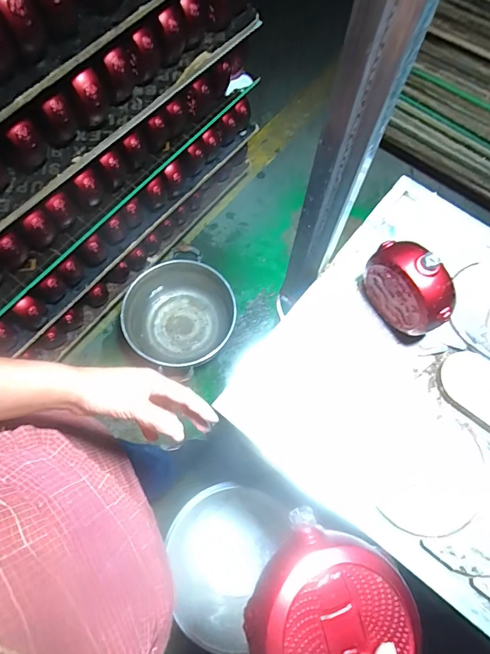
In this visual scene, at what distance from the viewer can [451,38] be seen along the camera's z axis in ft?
3.708

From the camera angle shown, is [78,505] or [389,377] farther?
[389,377]

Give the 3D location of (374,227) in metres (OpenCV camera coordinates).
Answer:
(0.226, -0.174, 0.705)

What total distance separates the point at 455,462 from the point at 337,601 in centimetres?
34.5

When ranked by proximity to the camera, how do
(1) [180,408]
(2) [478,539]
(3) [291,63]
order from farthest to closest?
1. (3) [291,63]
2. (2) [478,539]
3. (1) [180,408]

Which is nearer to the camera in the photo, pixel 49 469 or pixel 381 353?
pixel 49 469

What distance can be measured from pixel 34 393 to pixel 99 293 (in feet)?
2.762

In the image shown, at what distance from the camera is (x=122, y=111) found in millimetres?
841

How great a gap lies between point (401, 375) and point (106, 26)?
2.534ft

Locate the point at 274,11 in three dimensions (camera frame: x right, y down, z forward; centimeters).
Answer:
(7.4, -78.8, 100.8)

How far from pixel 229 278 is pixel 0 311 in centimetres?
71.0

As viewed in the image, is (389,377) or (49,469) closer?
(49,469)

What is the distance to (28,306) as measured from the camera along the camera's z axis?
0.950 m

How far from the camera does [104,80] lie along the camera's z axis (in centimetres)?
75.7

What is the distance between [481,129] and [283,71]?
0.653 m

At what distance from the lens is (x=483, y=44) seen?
1.109 m

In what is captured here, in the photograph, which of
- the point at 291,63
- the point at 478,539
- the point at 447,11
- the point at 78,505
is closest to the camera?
the point at 78,505

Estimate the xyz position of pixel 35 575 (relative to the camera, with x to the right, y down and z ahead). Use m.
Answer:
(-0.129, 0.153, 0.249)

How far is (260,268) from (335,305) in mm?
794

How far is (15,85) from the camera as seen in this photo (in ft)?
2.065

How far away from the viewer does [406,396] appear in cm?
60.6

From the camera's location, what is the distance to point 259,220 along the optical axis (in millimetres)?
1465

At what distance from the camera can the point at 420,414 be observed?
596 mm
